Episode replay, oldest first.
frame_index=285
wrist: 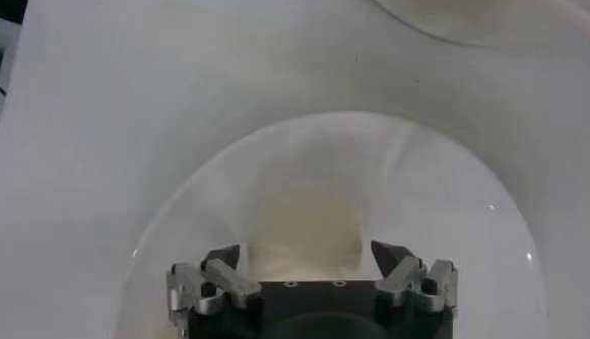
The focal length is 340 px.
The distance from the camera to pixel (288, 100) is twenty-four centimetres.
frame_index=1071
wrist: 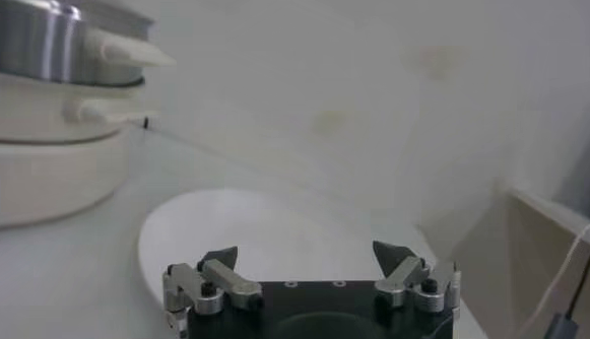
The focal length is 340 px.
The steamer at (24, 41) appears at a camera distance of twenty-five centimetres.
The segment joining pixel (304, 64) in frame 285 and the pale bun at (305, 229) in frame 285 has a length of twelve centimetres.
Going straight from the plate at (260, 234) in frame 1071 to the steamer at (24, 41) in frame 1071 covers thirty-two centimetres.
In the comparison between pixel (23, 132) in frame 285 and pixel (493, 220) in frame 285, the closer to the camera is pixel (23, 132) in frame 285.
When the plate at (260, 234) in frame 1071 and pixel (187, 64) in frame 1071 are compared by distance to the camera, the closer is the plate at (260, 234) in frame 1071.
